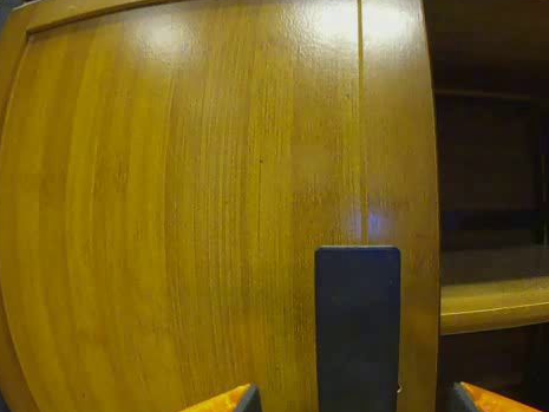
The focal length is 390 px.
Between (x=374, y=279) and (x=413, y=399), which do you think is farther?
(x=413, y=399)

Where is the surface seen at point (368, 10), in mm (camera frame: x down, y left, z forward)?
(-114, -43, 165)

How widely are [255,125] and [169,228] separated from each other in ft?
0.227

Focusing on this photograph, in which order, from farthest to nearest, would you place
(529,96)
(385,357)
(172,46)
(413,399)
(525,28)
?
1. (529,96)
2. (525,28)
3. (172,46)
4. (413,399)
5. (385,357)

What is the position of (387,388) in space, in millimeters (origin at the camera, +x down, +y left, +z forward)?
(84, -42, 130)

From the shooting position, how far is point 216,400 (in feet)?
0.439

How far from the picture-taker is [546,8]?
17.2cm

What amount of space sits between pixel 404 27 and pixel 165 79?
12.5 centimetres

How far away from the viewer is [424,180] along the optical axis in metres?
0.164

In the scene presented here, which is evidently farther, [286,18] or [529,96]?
[529,96]

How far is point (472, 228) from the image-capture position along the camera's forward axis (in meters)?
0.450

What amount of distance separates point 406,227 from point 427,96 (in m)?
0.073

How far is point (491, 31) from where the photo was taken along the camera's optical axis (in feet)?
0.764

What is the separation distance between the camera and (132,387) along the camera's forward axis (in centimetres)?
17.9

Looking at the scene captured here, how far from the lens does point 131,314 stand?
0.593 ft

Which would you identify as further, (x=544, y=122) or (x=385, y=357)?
(x=544, y=122)

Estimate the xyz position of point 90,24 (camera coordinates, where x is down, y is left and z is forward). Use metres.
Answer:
(-0.122, 0.120, 0.187)

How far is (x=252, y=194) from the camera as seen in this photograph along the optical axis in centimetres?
17.5

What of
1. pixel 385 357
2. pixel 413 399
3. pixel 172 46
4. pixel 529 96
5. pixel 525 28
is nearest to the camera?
pixel 385 357

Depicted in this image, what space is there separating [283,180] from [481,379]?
531 millimetres

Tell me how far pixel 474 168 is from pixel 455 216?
79 millimetres

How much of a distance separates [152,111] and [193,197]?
0.055 m

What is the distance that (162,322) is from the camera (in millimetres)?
180
